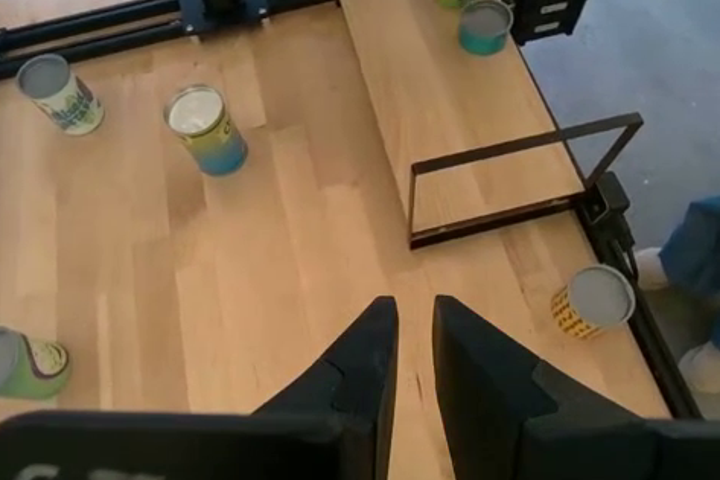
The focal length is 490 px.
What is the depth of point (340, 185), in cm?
61.3
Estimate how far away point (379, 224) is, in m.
0.59
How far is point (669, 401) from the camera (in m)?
0.49
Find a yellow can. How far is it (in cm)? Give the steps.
Pixel: (592, 307)
Edge pixels: (556, 319), (628, 283)
Size in the image = sqrt((628 - 556)^2 + (319 - 283)^2) = 80 px
Real size: about 7.8 cm
Depth = focal length * real size / size in the image = 490 * 7.8 / 80 = 47.8 cm
